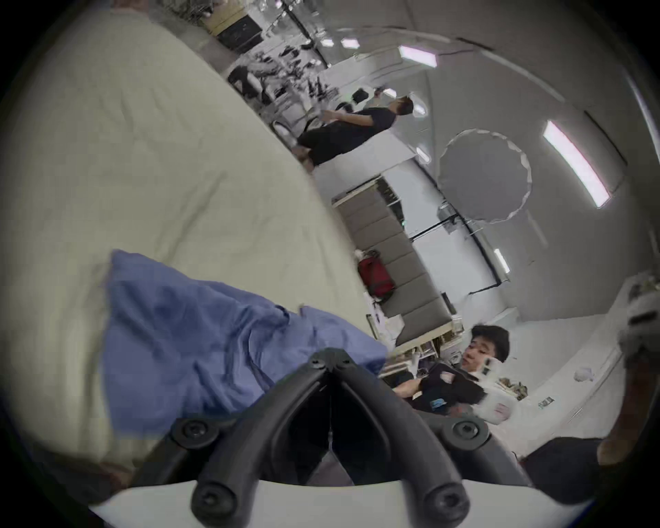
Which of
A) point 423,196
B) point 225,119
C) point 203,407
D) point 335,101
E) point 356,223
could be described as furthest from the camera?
point 423,196

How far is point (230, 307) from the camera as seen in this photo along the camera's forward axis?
0.583 ft

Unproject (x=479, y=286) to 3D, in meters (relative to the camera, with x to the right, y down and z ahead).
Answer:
(5.258, 0.759, 5.572)

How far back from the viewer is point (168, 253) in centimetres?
15.1

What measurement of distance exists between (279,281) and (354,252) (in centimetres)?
91.4

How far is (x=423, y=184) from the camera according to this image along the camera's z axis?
6.848 m

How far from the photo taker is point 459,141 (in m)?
1.224

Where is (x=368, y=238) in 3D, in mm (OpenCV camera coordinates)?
(260, -178, 1297)

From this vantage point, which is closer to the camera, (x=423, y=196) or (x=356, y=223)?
(x=356, y=223)

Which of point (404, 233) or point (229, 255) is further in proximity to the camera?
point (404, 233)

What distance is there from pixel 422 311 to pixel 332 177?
279.3cm

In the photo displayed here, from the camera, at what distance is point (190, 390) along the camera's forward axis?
107 mm

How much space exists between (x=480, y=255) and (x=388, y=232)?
665.9cm

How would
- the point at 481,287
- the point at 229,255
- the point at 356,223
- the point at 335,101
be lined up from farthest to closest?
the point at 481,287, the point at 335,101, the point at 356,223, the point at 229,255

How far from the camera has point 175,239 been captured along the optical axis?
0.165 m

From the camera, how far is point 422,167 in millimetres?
7049

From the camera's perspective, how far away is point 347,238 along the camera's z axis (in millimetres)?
1256

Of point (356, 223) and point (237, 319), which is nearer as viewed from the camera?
point (237, 319)

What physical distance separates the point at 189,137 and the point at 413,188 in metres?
8.118

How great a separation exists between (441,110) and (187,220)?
8279 millimetres

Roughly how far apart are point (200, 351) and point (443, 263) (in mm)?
7495

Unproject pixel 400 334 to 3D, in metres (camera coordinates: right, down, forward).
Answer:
(0.396, 0.397, 1.014)

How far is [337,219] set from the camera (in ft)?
4.023
